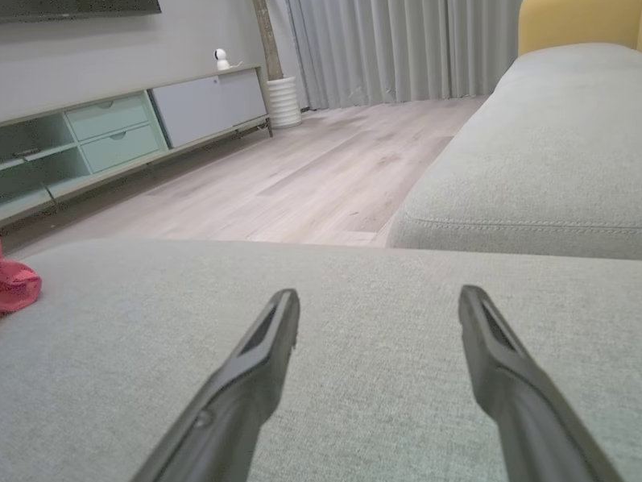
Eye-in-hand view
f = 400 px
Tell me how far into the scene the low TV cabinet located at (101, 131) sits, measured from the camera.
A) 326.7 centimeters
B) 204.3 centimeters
B
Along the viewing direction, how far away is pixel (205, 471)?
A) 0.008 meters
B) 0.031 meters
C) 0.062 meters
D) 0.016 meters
C
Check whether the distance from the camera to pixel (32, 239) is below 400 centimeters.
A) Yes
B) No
A
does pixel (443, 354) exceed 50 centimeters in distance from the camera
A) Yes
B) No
B
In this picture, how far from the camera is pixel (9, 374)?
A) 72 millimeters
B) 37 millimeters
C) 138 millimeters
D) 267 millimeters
D
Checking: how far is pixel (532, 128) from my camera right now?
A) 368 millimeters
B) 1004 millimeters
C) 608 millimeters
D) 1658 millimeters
C
